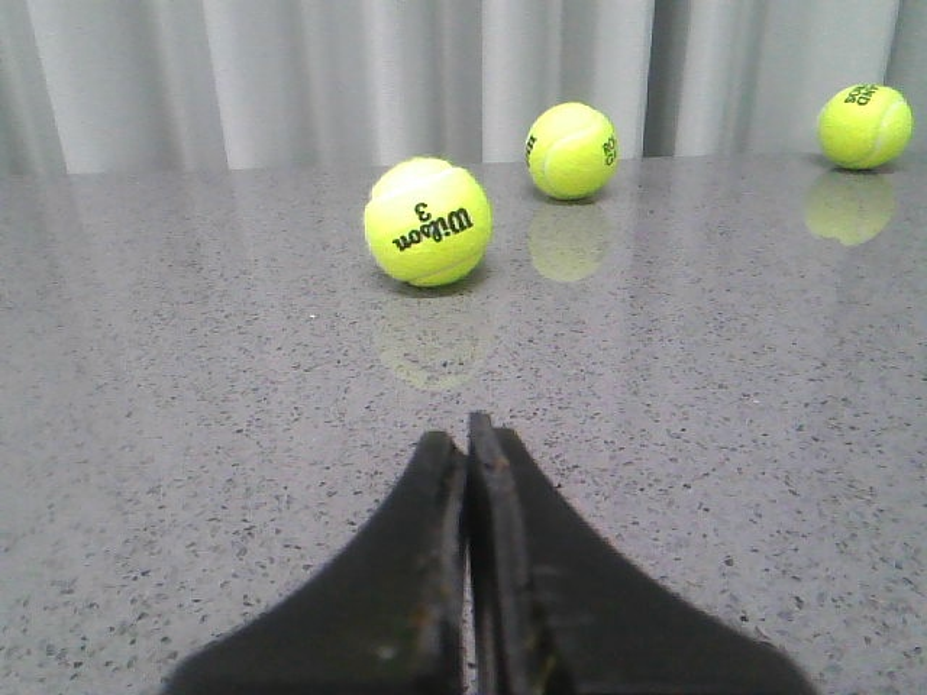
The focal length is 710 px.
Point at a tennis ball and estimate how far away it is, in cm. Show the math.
Location: (428, 220)
Edges: (428, 158), (428, 287)
Span in the image = 287 - 158 = 129 px
Actual span ≈ 6.6 cm
Distance = focal length * actual span / span in the image = 710 * 6.6 / 129 = 36.3 cm
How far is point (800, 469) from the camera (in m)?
0.237
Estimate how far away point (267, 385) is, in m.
0.298
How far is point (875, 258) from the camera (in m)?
0.405
